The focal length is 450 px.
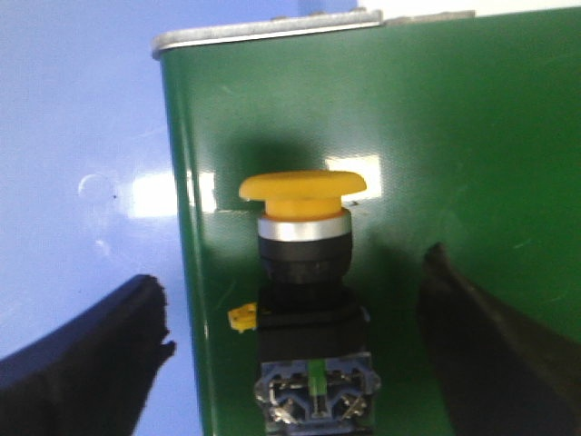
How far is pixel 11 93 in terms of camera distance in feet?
0.709

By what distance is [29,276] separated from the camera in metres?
0.218

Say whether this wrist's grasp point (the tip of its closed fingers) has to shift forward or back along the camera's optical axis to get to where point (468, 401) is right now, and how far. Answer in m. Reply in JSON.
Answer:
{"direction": "back", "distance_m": 0.028}

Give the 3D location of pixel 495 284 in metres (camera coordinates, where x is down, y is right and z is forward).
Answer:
(0.027, 0.066, 0.145)

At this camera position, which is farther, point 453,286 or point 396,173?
point 396,173

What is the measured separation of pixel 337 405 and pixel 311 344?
0.054ft

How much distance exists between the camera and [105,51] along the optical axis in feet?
0.706

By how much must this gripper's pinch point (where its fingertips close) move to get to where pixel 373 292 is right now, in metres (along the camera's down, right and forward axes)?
(-0.003, 0.027, 0.028)

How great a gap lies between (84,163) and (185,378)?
11.5cm

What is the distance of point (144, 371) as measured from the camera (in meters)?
0.100

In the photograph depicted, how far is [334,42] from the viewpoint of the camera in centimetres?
14.5

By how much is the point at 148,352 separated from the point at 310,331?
3.7 centimetres

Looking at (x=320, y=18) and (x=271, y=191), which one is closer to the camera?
(x=271, y=191)

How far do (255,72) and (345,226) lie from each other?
2.43 inches

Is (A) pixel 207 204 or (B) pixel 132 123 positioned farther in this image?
(B) pixel 132 123

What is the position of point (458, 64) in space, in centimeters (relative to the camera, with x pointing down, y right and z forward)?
(-4.3, 5.3, 14.3)

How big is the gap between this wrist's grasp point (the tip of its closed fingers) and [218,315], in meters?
0.036

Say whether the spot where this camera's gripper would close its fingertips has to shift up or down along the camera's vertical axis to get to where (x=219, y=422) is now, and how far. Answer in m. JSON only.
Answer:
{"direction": "down", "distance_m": 0.038}

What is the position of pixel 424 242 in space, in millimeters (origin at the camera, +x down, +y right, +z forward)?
(14, 43, 144)

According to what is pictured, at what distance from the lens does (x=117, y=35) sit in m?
0.215

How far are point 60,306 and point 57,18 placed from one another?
0.451 feet

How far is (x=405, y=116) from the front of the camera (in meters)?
0.143

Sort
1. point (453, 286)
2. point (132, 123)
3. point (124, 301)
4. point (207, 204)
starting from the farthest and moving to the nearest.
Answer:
point (132, 123)
point (207, 204)
point (453, 286)
point (124, 301)

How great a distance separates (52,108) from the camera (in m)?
0.216

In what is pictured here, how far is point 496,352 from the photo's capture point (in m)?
0.082

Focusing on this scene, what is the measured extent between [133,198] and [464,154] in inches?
5.95

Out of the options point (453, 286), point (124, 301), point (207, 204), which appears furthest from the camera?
point (207, 204)
